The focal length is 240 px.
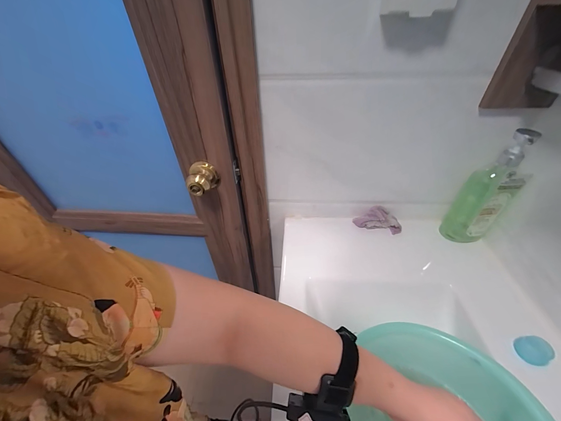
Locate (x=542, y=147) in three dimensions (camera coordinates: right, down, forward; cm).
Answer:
(51.5, -12.3, 46.4)

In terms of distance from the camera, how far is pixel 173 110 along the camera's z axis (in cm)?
47.6

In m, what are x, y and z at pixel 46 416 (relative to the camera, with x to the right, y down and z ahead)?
(-0.126, 0.111, 0.127)

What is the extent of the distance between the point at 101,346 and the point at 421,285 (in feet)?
1.850

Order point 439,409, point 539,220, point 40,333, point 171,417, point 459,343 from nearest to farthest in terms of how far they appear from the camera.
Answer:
point 40,333 < point 171,417 < point 439,409 < point 459,343 < point 539,220

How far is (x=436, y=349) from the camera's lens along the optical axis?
0.432 m

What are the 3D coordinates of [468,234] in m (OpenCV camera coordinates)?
(0.458, 0.057, 0.573)

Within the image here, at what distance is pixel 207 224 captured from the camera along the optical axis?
0.686m

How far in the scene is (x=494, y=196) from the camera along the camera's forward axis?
1.621ft

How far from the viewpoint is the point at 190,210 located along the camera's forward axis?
2.175 ft

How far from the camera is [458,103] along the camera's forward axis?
1.523 ft

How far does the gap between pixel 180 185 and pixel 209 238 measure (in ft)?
0.655

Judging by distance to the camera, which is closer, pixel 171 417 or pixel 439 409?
pixel 171 417

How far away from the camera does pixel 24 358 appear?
12.8cm

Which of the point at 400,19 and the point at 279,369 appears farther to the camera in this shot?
the point at 400,19

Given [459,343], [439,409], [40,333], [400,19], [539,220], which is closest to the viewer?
[40,333]

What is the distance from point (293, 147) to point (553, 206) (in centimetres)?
54.8

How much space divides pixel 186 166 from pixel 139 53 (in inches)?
9.13

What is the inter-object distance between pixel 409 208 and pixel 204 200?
554mm

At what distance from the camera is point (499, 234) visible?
558mm

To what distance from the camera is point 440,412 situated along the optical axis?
24.8 centimetres

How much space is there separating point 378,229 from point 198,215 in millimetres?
500

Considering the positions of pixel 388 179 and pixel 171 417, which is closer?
pixel 171 417
